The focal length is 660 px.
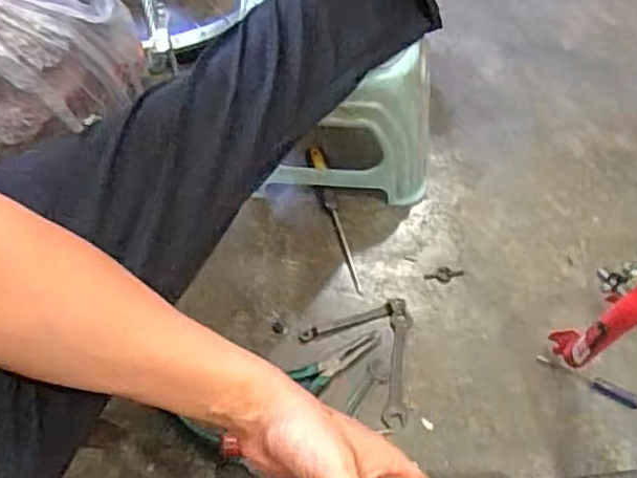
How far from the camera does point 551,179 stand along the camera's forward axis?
3.116 ft

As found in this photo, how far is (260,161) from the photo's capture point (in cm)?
62.4

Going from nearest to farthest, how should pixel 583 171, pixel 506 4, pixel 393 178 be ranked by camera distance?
1. pixel 393 178
2. pixel 583 171
3. pixel 506 4

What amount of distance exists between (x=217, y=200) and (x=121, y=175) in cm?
8.6

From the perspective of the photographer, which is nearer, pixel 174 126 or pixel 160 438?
pixel 174 126

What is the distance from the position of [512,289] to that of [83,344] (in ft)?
2.031

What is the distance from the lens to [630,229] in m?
0.883

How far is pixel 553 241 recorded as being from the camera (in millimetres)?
892

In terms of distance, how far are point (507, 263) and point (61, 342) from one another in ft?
2.106

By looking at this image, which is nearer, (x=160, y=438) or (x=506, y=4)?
(x=160, y=438)

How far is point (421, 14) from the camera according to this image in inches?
29.92

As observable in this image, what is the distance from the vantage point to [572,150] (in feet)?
3.200

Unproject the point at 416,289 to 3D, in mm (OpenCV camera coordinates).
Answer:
(129, 67, 865)

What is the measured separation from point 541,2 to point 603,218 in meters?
0.416

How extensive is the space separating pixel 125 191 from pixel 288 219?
1.226 feet

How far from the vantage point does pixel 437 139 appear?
3.234ft

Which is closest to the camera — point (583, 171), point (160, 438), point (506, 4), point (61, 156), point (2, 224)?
point (2, 224)

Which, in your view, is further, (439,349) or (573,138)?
(573,138)

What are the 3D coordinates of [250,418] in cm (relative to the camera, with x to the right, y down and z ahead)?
(-4.4, 11.8, 43.1)

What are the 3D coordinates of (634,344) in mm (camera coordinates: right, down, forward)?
(399, 133, 830)

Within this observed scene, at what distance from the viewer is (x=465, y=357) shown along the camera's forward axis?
0.825 m

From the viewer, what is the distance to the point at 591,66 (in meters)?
1.045

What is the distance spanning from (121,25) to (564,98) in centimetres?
67.0
